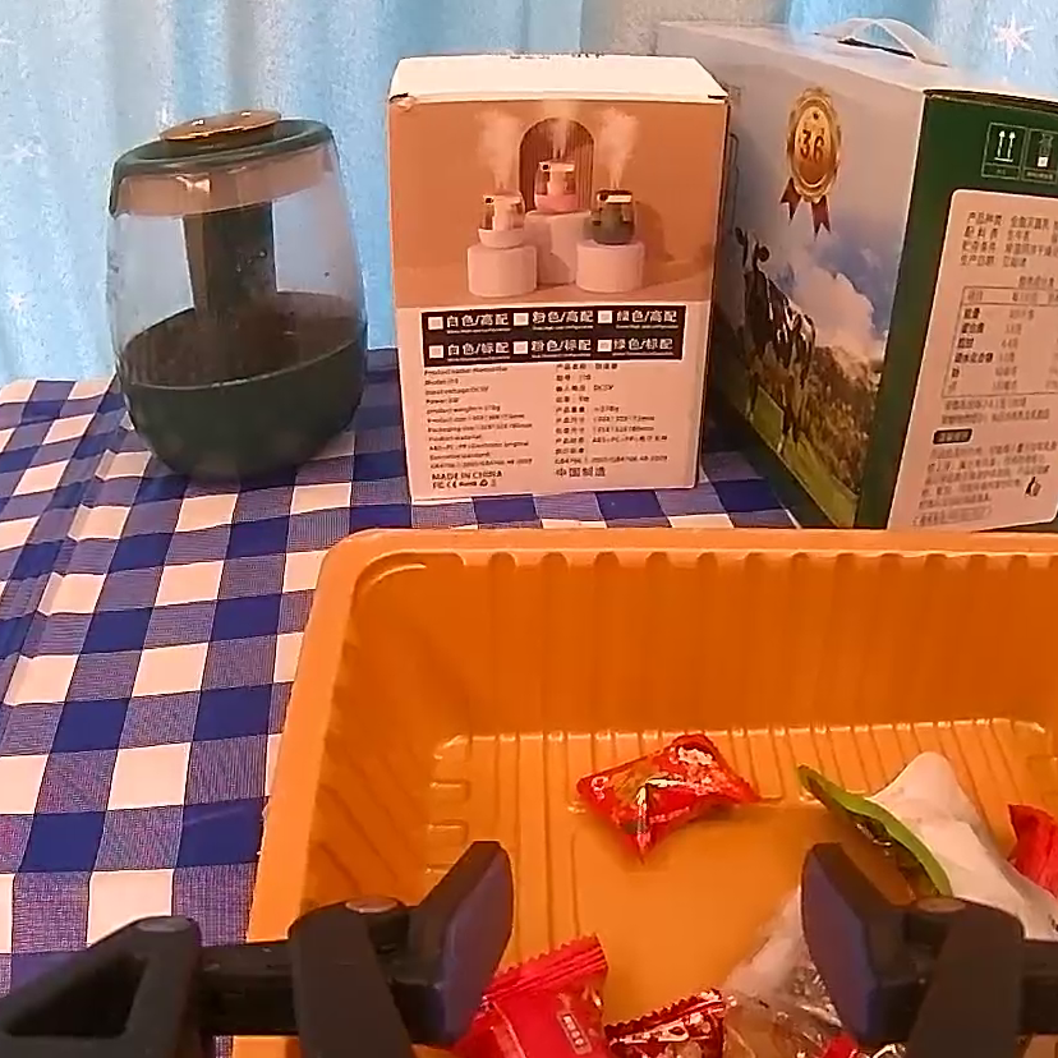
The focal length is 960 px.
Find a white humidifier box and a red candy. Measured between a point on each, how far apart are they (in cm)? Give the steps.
White humidifier box: pixel (553, 297), depth: about 37.2 cm
Red candy: pixel (668, 789), depth: about 27.9 cm
Offset in the image plane: about 18.9 cm
Depth offset = 37.2 - 27.9 = 9.3 cm
Total distance = sqrt(offset in the image plane^2 + depth offset^2) = sqrt(18.9^2 + 9.3^2) = 21.1 cm
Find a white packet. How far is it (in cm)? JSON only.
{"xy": [943, 814], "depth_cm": 26.2}
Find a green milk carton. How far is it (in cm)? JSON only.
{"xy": [930, 297], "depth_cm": 31.7}
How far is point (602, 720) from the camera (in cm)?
31.0
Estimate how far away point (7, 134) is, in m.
0.555
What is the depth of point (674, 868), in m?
0.277
